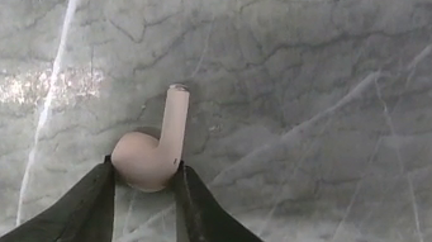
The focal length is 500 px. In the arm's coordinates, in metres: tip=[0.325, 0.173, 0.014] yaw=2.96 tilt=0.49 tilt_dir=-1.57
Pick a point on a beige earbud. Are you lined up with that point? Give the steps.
Beige earbud: at (149, 150)
Spot straight below the gripper: (143, 176)
Error right in the picture: about 0.002 m
Error up in the picture: about 0.010 m
Picture right, in the arm's axes = (cos(yaw), sin(yaw)) = (cos(2.96), sin(2.96)) = (-0.984, 0.181)
Picture up, in the arm's axes = (-sin(yaw), cos(yaw)) = (-0.181, -0.984)
Move = error right * picture right + error up * picture up = 0.002 * (-0.984, 0.181) + 0.010 * (-0.181, -0.984) = (-0.004, -0.009) m
New position = tip + move = (0.325, 0.173) + (-0.004, -0.009) = (0.321, 0.164) m
Length of the move = sqrt((-0.004)^2 + (-0.009)^2) = 0.010 m
Lined up (within 0.02 m)? 0.010 < 0.02, so yes
